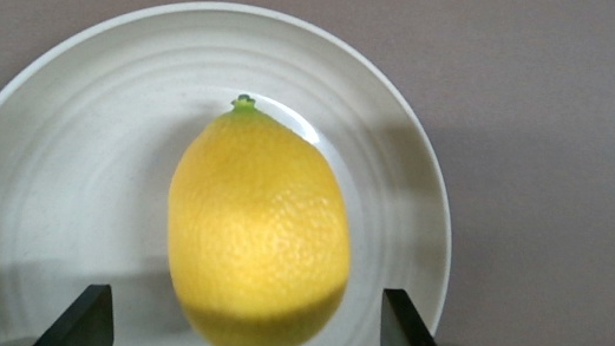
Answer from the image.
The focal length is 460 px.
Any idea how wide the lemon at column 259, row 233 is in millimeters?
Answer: 69
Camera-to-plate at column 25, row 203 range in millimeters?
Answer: 165
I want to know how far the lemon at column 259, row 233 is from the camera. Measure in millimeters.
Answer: 133
